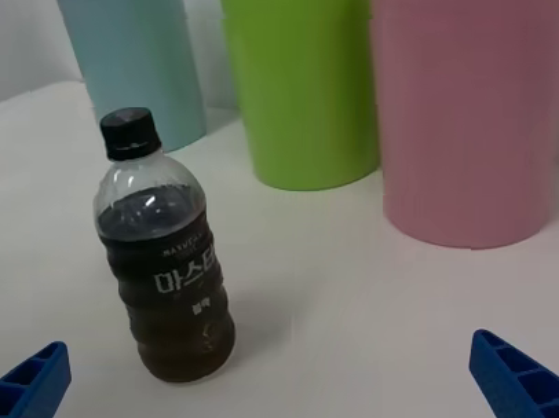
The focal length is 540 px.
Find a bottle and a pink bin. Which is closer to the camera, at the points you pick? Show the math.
Bottle: at (167, 250), depth ≈ 31.5 cm
Pink bin: at (471, 92), depth ≈ 39.5 cm
Depths: 31.5 < 39.5
Answer: bottle
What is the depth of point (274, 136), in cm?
57.1
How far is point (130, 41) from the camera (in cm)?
65.7
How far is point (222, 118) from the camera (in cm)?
82.5
